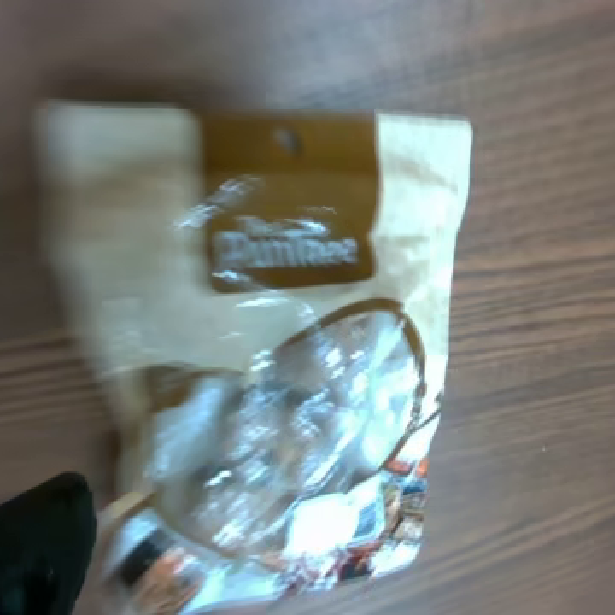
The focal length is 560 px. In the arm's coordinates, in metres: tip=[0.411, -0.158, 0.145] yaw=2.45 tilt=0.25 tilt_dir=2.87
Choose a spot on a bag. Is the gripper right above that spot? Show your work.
Bag: pixel (251, 229)
Spot straight below the gripper: (301, 284)
Gap right in the image ~ -0.016 m
Gap up in the image ~ 0.021 m
Image right, in the arm's axes = (cos(yaw), sin(yaw)) = (cos(2.45), sin(2.45)) = (-0.770, 0.638)
Image up, in the arm's axes = (-sin(yaw), cos(yaw)) = (-0.638, -0.770)
Move = gap right * image right + gap up * image up = -0.016 * (-0.770, 0.638) + 0.021 * (-0.638, -0.770) = (-0.001, -0.026) m
Target = tip + move = (0.411, -0.158) + (-0.001, -0.026) = (0.410, -0.184) m
Length of the move = sqrt((-0.001)**2 + (-0.026)**2) = 0.026 m
Lined up (within 0.02 m)? 0.026 >= 0.02, so no
